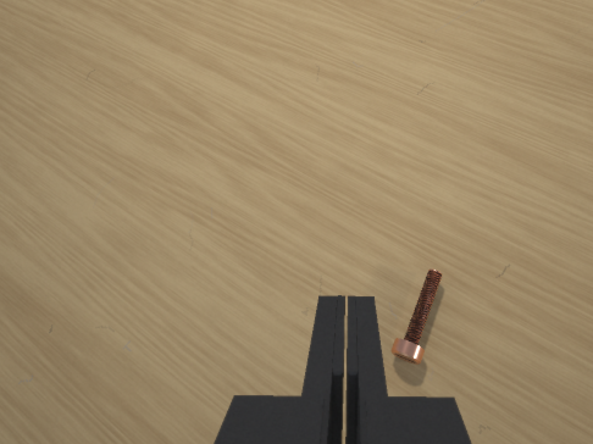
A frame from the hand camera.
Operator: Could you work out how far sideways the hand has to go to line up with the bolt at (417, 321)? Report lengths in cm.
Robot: 2.6 cm to the right
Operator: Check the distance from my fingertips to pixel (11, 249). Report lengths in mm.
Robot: 175 mm
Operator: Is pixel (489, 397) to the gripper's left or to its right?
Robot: right
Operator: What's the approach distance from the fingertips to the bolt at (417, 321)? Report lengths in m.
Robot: 0.042 m
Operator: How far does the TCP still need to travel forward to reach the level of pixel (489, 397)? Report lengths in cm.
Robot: 3.1 cm
